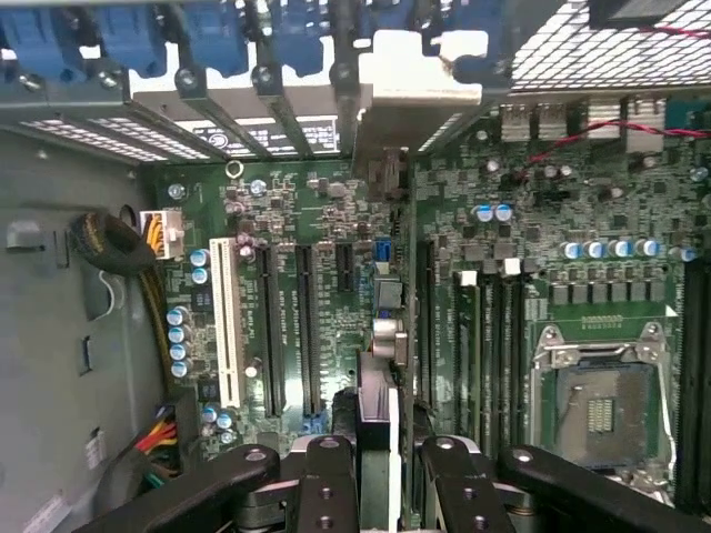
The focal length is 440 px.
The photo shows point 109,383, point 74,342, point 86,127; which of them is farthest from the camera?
point 109,383

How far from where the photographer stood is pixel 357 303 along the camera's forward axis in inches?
9.01

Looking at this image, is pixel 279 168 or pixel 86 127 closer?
pixel 86 127

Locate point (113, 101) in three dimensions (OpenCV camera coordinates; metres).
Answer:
(-0.064, -0.045, 0.115)

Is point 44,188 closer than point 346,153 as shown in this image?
Yes

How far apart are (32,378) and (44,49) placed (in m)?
0.103

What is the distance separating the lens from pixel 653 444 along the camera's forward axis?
23.7 cm

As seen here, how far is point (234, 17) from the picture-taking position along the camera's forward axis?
0.327 feet

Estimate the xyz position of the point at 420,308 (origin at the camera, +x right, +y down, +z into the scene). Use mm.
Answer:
(34, 19, 227)

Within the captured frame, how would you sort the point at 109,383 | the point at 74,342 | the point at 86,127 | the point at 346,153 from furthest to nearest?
the point at 346,153
the point at 109,383
the point at 74,342
the point at 86,127

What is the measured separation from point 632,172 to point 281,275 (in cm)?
18.9

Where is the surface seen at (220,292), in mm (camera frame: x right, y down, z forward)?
(-66, 10, 216)

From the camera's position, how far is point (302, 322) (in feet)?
0.743

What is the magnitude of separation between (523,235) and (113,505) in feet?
0.725

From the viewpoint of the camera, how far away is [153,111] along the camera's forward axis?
0.129 meters

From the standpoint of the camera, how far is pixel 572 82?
17.6cm

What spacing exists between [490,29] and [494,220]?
135 millimetres

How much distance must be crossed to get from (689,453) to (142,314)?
0.302 metres

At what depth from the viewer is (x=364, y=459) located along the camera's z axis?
4.49 inches

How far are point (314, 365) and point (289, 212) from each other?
0.266 ft

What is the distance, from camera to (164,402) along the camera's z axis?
215mm

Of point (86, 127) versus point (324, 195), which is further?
point (324, 195)

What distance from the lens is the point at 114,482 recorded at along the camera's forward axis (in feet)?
0.573
